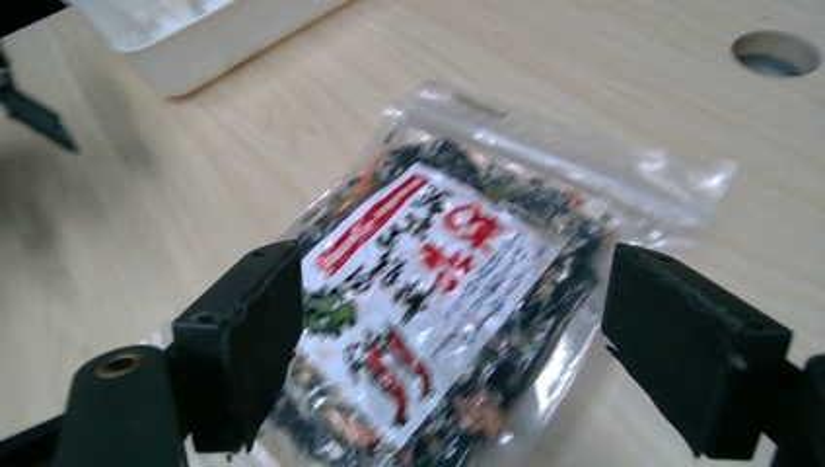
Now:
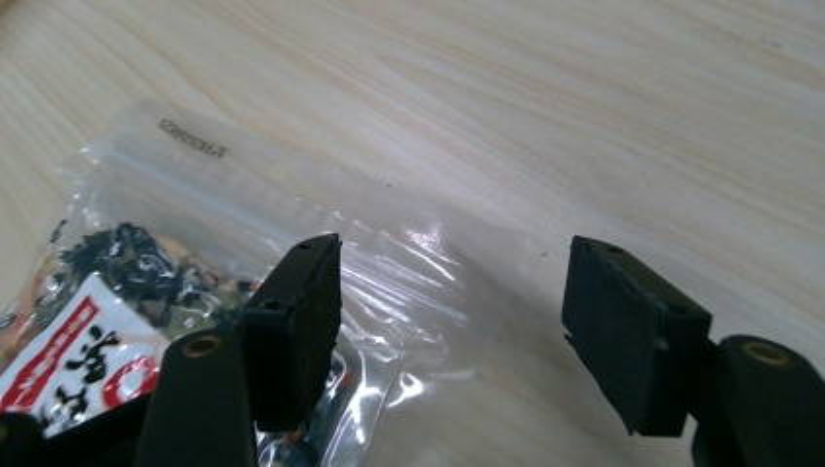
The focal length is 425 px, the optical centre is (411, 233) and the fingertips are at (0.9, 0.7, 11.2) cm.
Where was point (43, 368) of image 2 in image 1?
[392, 205]
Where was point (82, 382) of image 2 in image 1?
[428, 212]
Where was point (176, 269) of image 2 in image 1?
[483, 166]
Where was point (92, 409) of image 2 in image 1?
[436, 226]
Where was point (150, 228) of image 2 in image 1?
[458, 146]
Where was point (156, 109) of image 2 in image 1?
[450, 87]
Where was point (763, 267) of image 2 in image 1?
out of view
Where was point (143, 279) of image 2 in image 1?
[461, 167]
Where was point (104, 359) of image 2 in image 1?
[442, 202]
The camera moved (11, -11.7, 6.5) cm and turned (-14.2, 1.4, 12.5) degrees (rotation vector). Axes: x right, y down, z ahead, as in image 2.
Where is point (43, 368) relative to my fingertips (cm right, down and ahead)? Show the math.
Match in image 1: (392, 205)
Lens distortion: small
Corrected for the turn = (392, 205) rotated by (14.2, -1.4, -12.5) degrees = (363, 102)
Disparity in x = 363 - 43 = 320 px
Pixels from centre = 363 - 411 = -48 px
Depth = (focal length × move right - pixels from centre × move ahead) / disparity = (425 × 11 - (-48) × 6.5) / 320 = (4675 - (-312)) / 320 = 4987 / 320 = 15.6 cm
Right of the camera ≈ -13.7 cm
Down from the camera ≈ 5.0 cm
Offset = (right, down, depth) - fingertips = (-13.7, 5.0, 15.6) - (0.9, 0.7, 11.2) = (-14.6, 4.3, 4.4) cm
Is that point where the fingertips would close? no
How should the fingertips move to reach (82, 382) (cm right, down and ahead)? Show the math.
Match in image 1: (428, 212)
Lens distortion: small
Corrected for the turn = (428, 212) rotated by (14.2, -1.4, -12.5) degrees = (401, 101)
Disparity in x = 401 - 82 = 319 px
Pixels from centre = 401 - 411 = -10 px
Depth = (focal length × move right - pixels from centre × move ahead) / disparity = (425 × 11 - (-10) × 6.5) / 319 = (4675 - (-65)) / 319 = 4740 / 319 = 14.9 cm
Right of the camera ≈ -11.7 cm
Down from the camera ≈ 5.3 cm
Offset = (right, down, depth) - fingertips = (-11.7, 5.3, 14.9) - (0.9, 0.7, 11.2) = (-12.6, 4.6, 3.7) cm
Is that point where the fingertips would close? no
